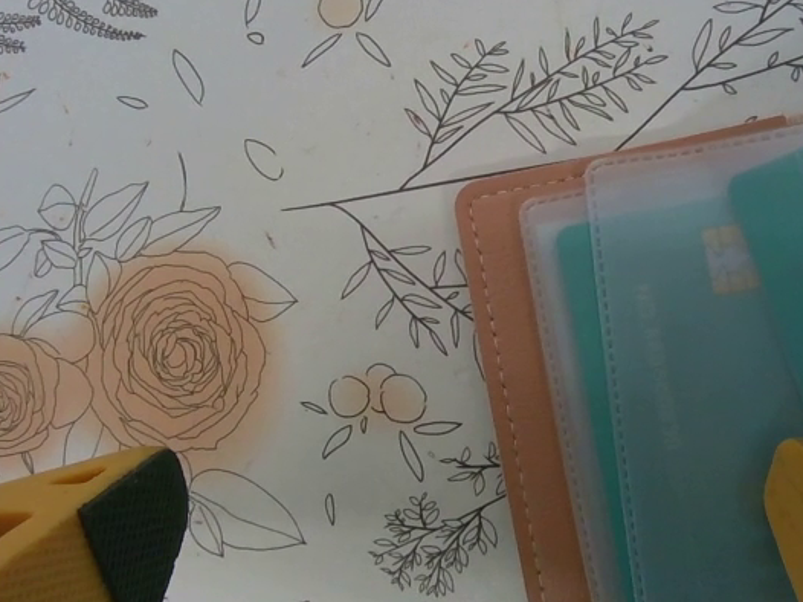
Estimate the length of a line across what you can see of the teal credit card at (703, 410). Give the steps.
Real size ≈ 2.9 cm
Opposite edges: (616, 422), (799, 399)
Apparent size = √((799 − 616)² + (422 − 399)²) = 184 px
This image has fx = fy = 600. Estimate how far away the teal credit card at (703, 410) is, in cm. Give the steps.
Distance from the camera = focal length × real size / apparent size = 600 × 2.9 / 184 = 9.5 cm
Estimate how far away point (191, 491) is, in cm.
12.0
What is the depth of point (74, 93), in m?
0.128
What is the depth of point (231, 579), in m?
0.118
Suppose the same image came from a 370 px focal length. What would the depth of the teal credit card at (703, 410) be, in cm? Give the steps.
Distance from the camera = focal length × real size / apparent size = 370 × 2.9 / 184 = 5.8 cm
